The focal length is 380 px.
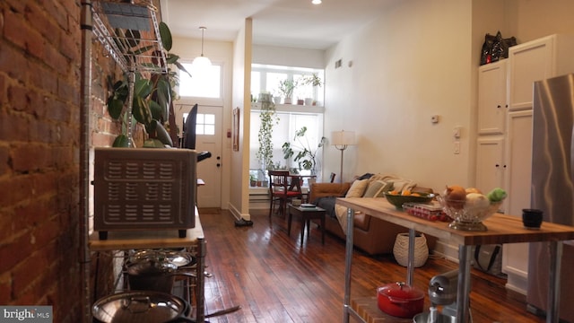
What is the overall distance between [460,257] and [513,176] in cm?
244

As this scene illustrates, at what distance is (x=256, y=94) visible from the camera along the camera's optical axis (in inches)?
303

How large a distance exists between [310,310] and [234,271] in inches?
43.9

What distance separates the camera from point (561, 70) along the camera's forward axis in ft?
10.0

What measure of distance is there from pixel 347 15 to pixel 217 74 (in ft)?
9.67

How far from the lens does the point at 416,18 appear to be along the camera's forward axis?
488 cm

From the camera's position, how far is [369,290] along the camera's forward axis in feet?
10.6

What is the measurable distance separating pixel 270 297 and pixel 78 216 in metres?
1.88

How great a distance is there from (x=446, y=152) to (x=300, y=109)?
3.94m

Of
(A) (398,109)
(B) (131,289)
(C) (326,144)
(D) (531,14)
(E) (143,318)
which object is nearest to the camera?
(E) (143,318)

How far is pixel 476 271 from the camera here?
3805mm

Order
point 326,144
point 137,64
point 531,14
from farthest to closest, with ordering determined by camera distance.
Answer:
1. point 326,144
2. point 531,14
3. point 137,64

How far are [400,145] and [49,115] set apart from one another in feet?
15.0

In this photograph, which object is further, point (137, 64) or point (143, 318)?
point (137, 64)

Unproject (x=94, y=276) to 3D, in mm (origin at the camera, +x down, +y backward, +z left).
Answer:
(528, -1739, 881)

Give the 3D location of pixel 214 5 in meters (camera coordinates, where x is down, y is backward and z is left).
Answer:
(-2.28, -5.57, 1.06)

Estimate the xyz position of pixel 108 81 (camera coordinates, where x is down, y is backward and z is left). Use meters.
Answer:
(-0.42, -2.01, 0.94)

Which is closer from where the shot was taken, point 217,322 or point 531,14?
point 217,322

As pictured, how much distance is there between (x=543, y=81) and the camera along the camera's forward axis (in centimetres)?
280

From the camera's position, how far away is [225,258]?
4098 millimetres

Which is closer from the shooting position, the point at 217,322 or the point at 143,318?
the point at 143,318

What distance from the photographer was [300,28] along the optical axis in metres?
6.54

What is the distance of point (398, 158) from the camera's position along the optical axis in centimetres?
519
